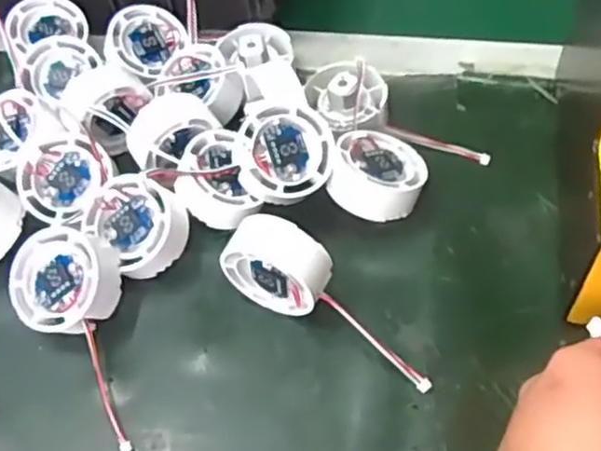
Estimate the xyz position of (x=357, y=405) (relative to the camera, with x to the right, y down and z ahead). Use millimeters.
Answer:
(28, 87, 347)

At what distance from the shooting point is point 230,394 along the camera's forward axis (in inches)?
14.28

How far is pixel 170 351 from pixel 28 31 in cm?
26.4

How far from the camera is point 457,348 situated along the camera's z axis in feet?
1.19

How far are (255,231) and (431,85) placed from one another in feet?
0.60

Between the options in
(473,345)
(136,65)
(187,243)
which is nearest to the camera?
(473,345)

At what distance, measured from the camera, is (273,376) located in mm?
366

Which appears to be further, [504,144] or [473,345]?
[504,144]

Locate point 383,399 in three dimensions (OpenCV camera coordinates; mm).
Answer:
(40, 84, 347)

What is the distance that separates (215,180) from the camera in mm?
410

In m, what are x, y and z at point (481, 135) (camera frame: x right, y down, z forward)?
(0.113, -0.056, 0.447)

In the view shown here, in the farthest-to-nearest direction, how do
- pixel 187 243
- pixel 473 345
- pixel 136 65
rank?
1. pixel 136 65
2. pixel 187 243
3. pixel 473 345

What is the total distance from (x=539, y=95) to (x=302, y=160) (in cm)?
17.5

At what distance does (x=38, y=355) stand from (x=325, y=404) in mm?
155

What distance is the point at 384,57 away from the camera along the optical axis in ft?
1.63

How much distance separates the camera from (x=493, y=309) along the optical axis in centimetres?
37.6

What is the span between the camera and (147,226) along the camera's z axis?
39.3 centimetres

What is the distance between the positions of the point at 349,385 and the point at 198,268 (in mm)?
111

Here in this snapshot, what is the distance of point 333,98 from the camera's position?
45.0cm

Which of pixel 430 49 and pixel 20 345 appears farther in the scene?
pixel 430 49

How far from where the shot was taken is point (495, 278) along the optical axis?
38.7 cm

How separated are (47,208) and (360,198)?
0.591 ft

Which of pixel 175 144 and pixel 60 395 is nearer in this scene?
pixel 60 395
